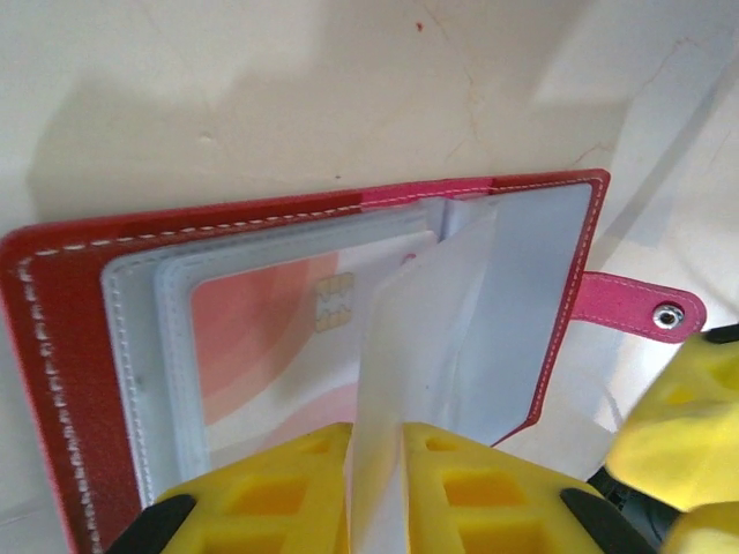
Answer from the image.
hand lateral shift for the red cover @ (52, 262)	Left by 4.3 centimeters.
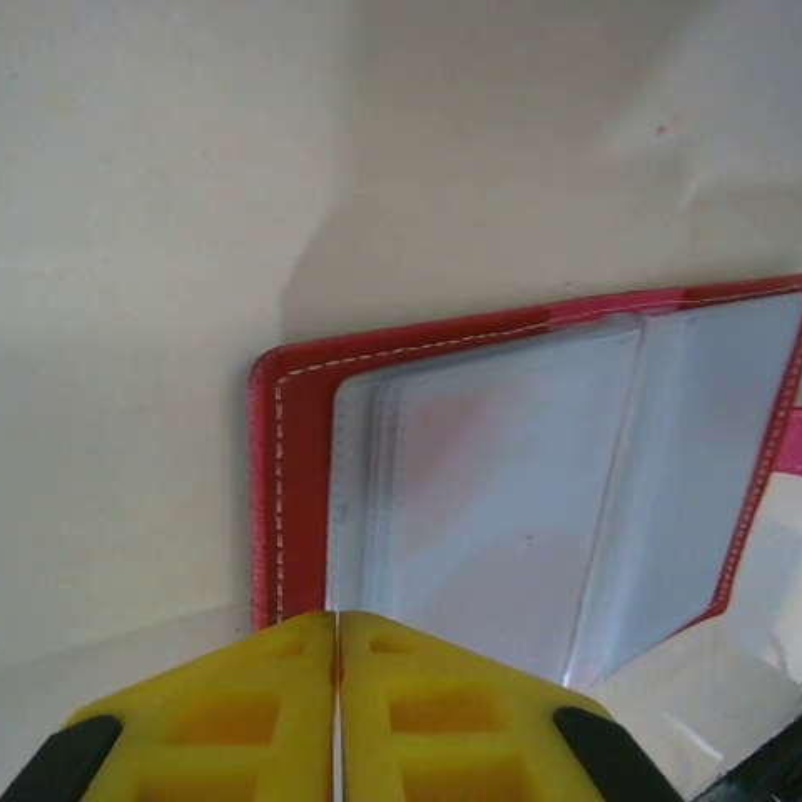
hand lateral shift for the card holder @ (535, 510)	Right by 3.8 centimeters.
